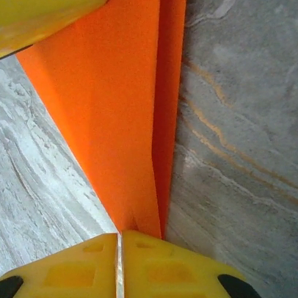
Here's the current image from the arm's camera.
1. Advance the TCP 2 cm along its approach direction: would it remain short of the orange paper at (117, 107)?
No.
